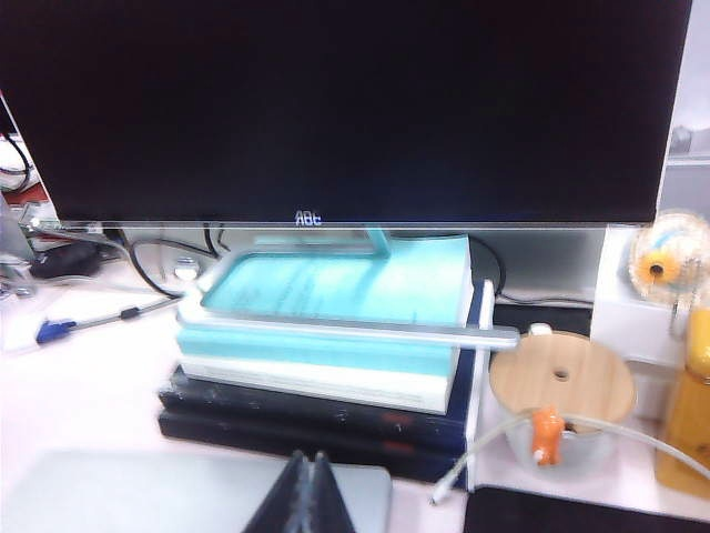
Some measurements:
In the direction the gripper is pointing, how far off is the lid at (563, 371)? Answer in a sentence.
Along the tool axis, the lid at (563, 371) sits beyond the tool tip by 230 millimetres.
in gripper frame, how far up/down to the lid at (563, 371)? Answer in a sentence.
The up/down offset of the lid at (563, 371) from the tool axis, in gripper coordinates, is 191 millimetres down.
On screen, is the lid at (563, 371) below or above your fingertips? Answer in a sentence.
In the photo, the lid at (563, 371) is above the fingertips.
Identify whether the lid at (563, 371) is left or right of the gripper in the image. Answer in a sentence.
In the photo, the lid at (563, 371) is found to the right of the gripper.
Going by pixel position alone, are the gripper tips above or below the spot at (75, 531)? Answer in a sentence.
In the frame, the gripper tips are above the spot at (75, 531).
